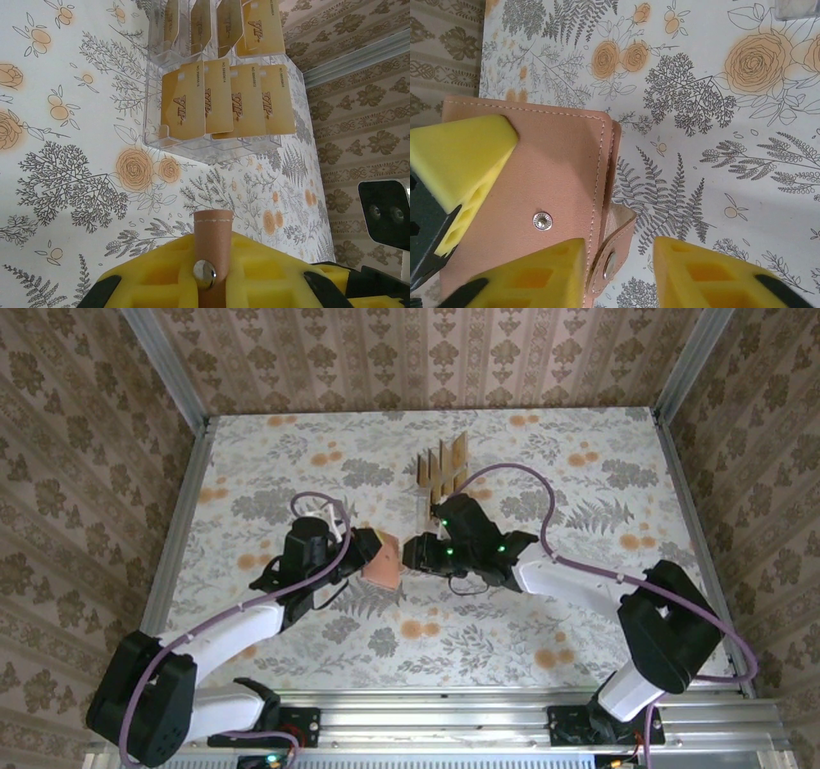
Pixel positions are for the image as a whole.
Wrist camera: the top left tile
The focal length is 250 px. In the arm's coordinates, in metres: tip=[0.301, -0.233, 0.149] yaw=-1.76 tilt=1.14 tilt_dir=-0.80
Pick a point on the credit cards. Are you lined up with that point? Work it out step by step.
Credit cards: at (224, 103)
Where the gripper would land if lowered straight down: (62, 252)
Gap right in the picture ≈ 0.099 m
Gap up in the picture ≈ 0.140 m
Picture right, in the arm's axes = (cos(yaw), sin(yaw)) = (cos(-1.76), sin(-1.76)) = (-0.188, -0.982)
Picture up, in the arm's axes = (-sin(yaw), cos(yaw)) = (0.982, -0.188)
Move = gap right × picture right + gap up × picture up = 0.099 × (-0.188, -0.982) + 0.140 × (0.982, -0.188) = (0.119, -0.124) m
Target = tip + move = (0.301, -0.233) + (0.119, -0.124) = (0.420, -0.357) m
Distance to move = √(0.119² + (-0.124)²) = 0.172 m
Lined up (within 0.02 m)? 0.172 ≥ 0.02, so no
